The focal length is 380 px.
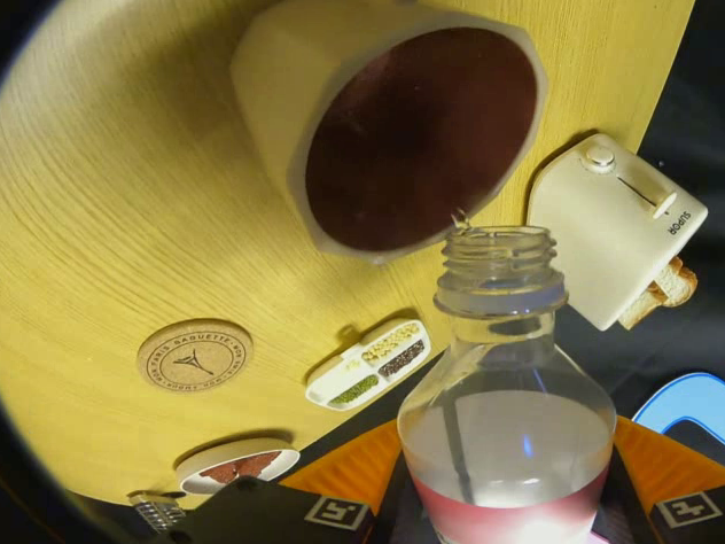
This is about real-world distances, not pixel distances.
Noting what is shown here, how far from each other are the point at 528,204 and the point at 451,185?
312 mm

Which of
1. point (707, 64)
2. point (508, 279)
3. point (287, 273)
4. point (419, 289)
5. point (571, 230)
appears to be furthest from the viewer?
point (707, 64)

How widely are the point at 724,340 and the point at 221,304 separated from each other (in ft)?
2.539

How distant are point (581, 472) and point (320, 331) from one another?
10.98 inches

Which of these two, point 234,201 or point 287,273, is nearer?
point 234,201

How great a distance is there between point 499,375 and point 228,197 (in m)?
0.171

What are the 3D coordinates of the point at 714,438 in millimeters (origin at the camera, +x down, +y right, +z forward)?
(363, 553, 372)

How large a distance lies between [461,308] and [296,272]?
19.5 cm

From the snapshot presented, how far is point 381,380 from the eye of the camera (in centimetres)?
41.8

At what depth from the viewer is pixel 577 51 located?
225 millimetres

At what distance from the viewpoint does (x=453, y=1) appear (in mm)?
155

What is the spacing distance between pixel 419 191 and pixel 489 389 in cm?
7.9

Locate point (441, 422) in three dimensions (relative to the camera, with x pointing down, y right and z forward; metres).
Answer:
(0.045, 0.017, 0.091)

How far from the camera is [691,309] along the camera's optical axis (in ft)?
1.622

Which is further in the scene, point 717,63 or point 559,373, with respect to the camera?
point 717,63

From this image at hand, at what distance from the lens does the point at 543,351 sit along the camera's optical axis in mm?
87

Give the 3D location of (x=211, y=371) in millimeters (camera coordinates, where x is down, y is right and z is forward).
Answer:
(86, -128, 275)

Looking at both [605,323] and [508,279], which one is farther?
[605,323]

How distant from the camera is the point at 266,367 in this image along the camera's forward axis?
325 millimetres

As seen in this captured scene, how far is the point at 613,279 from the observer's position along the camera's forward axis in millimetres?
293

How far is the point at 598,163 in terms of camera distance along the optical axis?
0.291m

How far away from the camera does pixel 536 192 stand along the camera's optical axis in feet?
1.103

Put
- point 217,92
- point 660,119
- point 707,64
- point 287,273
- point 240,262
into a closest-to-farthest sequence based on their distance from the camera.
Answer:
1. point 217,92
2. point 240,262
3. point 287,273
4. point 707,64
5. point 660,119
